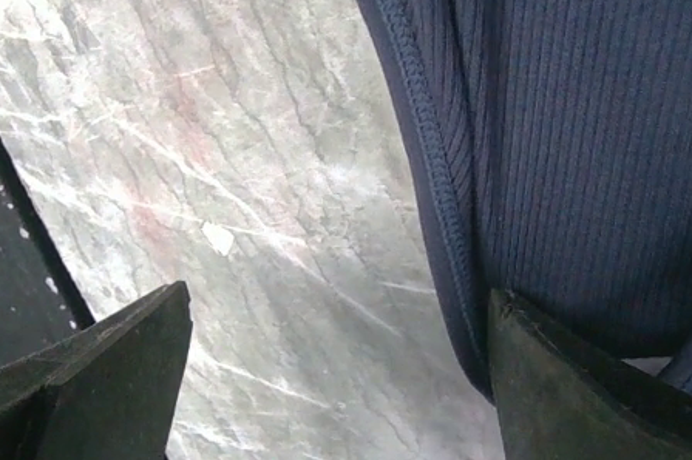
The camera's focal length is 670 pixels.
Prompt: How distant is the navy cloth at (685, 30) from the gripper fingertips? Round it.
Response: approximately 0.09 m

